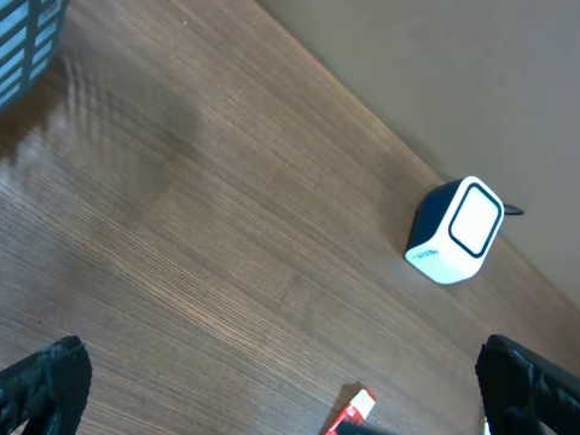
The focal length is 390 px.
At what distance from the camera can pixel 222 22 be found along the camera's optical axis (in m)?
0.468

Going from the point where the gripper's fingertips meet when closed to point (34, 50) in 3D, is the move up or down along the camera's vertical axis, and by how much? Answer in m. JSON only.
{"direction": "up", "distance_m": 0.147}

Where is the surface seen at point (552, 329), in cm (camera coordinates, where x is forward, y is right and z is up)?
(68.1, 45.7, -19.5)

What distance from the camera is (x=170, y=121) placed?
1.303ft

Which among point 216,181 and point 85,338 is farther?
point 216,181

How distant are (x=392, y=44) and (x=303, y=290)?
0.322 m

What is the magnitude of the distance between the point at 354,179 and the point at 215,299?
0.247 m

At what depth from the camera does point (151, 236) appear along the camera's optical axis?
0.356 metres

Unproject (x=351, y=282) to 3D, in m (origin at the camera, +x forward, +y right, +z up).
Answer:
(0.467, 0.072, -0.077)

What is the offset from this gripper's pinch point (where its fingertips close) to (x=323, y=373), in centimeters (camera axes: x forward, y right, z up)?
(31.8, 3.7, -13.1)

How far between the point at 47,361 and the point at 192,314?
0.287m

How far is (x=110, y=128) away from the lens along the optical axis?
0.362 m

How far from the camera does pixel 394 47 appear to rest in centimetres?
49.2

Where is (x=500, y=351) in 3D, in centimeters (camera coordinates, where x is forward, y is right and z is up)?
(8.7, 4.7, -3.0)

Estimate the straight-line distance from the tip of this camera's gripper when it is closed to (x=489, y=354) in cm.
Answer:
4.9

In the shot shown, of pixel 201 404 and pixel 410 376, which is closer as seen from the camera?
pixel 201 404

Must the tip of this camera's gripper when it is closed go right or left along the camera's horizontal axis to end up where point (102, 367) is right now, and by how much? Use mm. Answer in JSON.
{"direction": "left", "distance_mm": 147}

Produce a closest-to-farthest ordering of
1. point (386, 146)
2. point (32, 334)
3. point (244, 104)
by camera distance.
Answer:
point (32, 334) → point (244, 104) → point (386, 146)

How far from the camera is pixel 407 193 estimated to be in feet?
1.859

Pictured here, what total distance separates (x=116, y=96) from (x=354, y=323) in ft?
1.144

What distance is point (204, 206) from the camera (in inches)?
15.44

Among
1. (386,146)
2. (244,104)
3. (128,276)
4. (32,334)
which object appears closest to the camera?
(32,334)

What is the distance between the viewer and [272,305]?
1.323 ft

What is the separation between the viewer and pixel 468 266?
50.0cm

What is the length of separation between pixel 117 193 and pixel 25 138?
0.084m

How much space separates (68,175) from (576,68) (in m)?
0.527

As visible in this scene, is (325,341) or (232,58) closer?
(325,341)
